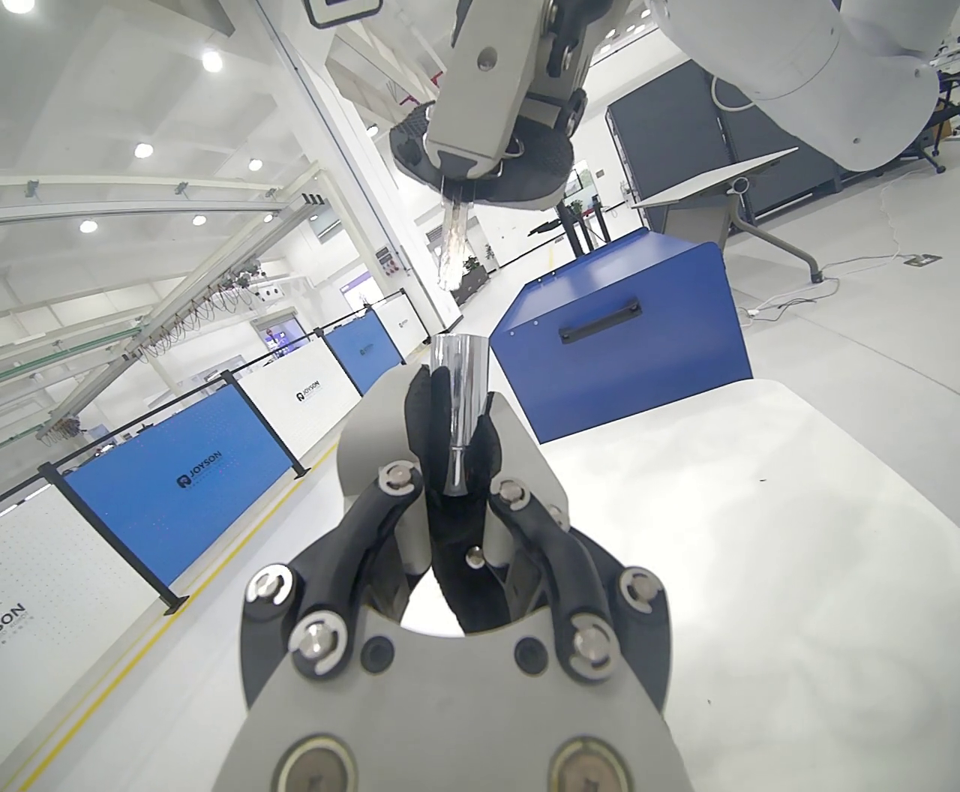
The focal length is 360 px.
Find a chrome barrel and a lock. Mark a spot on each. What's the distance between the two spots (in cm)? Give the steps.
Chrome barrel: at (460, 421), depth ≈ 10.9 cm
Lock: at (460, 361), depth ≈ 11.6 cm
Gap across the image ≈ 1.9 cm
Depth gap = 11.6 - 10.9 = 0.7 cm
Straight-line distance = sqrt(gap across the image^2 + depth gap^2) = sqrt(1.9^2 + 0.7^2) = 2.0 cm
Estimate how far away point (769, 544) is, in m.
0.323
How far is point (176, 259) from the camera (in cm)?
525.3
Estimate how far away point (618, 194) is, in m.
4.906
